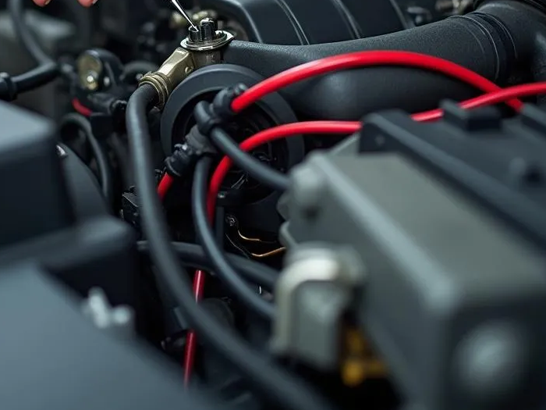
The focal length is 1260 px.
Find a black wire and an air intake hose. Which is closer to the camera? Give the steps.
Black wire: at (217, 251), depth ≈ 86.6 cm
Air intake hose: at (459, 39), depth ≈ 99.4 cm
Depths: 86.6 < 99.4
Closer: black wire
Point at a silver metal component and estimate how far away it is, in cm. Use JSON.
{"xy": [418, 289], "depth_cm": 69.6}
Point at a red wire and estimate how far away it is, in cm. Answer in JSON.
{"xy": [364, 62], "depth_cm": 93.2}
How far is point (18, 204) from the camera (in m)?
0.825
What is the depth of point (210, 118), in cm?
91.1
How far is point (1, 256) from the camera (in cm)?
81.6
